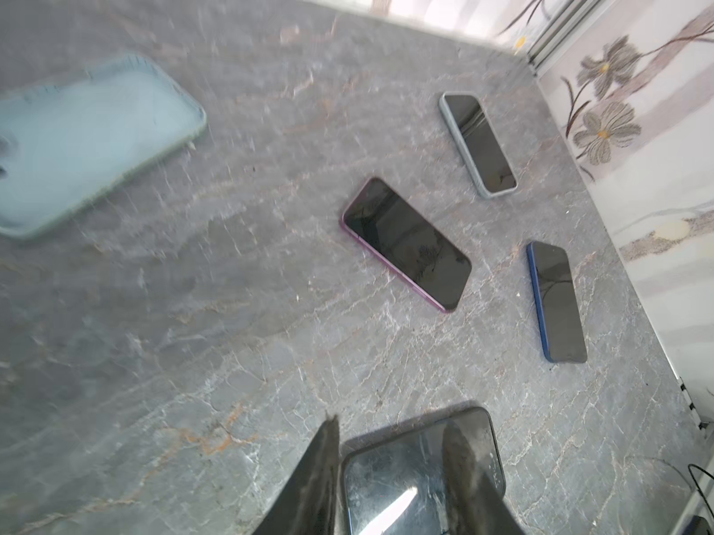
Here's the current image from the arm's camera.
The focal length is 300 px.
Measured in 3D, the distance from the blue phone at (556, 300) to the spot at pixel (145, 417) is 0.417 m.
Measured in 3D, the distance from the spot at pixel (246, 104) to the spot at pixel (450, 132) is 0.254 m.
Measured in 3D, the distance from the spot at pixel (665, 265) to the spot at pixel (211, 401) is 0.704 m.
